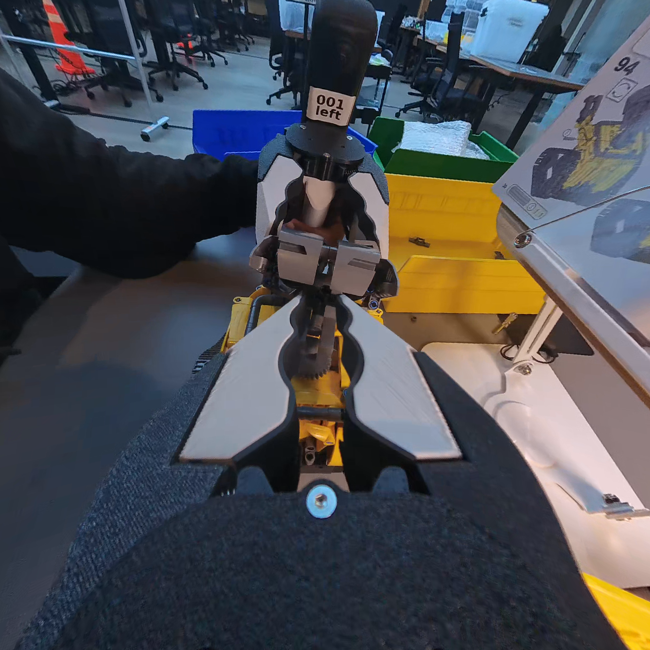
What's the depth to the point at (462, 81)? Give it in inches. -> Roughly 126.7 in
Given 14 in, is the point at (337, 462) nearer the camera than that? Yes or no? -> Yes
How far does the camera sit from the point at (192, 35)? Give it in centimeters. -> Roughly 343.5 cm
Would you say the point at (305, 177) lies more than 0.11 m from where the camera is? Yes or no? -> Yes
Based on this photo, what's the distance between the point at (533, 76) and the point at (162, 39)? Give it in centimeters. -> Roughly 393.3 cm
